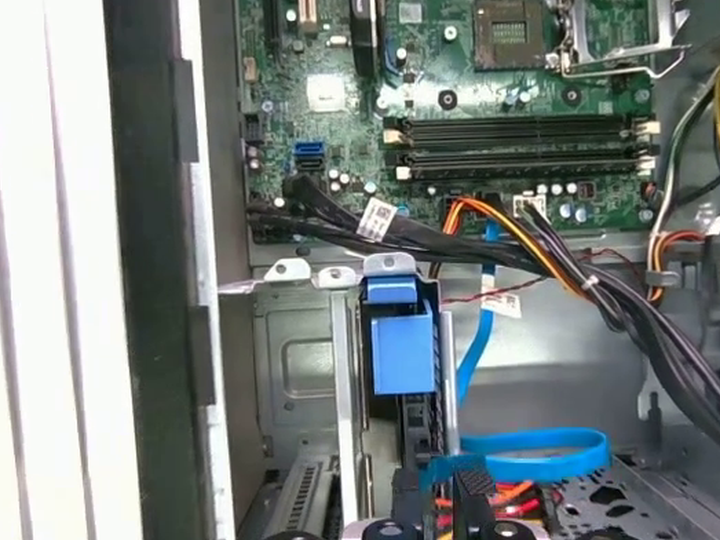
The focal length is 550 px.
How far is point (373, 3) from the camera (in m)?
0.25
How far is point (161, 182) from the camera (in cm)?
16.3
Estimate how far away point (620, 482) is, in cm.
32.1
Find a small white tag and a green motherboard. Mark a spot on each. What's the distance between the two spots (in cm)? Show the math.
Small white tag: at (377, 215), depth ≈ 25.3 cm
Green motherboard: at (460, 77), depth ≈ 32.3 cm
Gap across the image ≈ 10.2 cm
Depth gap = 32.3 − 25.3 = 7.0 cm
Total distance = √(gap across the image² + depth gap²) = √(10.2² + 7.0²) = 12.4 cm
